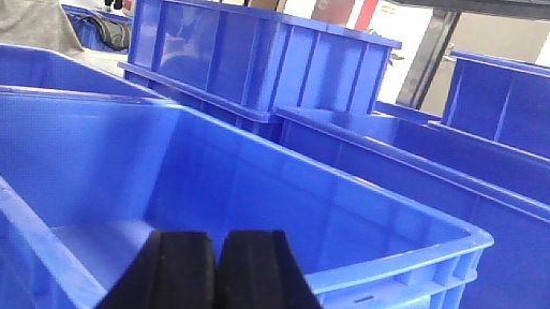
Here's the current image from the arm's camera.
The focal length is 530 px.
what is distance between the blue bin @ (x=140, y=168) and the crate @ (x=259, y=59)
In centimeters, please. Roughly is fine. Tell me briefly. Straight line: 28 cm.
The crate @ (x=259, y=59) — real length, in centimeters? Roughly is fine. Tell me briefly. Best guess, 52 cm.
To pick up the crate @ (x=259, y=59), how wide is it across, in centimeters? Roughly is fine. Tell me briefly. Approximately 16 cm.
